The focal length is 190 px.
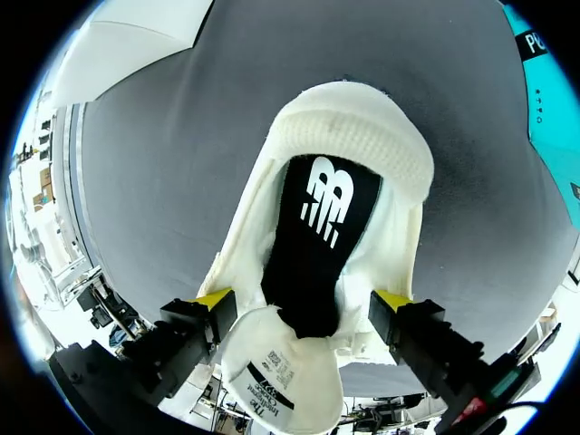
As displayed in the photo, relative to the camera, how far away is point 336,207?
0.122m

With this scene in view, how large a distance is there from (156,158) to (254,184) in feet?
0.610

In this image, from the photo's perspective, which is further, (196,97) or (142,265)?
(142,265)

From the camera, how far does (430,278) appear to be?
17.0 centimetres

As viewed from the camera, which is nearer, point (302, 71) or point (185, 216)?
point (302, 71)

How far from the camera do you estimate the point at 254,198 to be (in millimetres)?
90

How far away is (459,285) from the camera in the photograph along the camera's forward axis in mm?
167

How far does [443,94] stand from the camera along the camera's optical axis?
3.94 inches

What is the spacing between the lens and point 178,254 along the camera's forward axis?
0.727 feet

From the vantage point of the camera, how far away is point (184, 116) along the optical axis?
14.5 centimetres

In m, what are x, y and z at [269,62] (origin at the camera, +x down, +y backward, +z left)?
(-0.136, -0.116, 0.029)

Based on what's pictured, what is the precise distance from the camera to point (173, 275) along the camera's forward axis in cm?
24.6

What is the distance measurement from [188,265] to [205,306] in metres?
0.192

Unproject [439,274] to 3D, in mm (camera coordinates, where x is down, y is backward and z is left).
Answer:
(56, -166, -149)

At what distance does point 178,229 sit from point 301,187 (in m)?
0.179

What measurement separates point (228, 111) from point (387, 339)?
20.2cm

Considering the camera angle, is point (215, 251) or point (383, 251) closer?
point (383, 251)
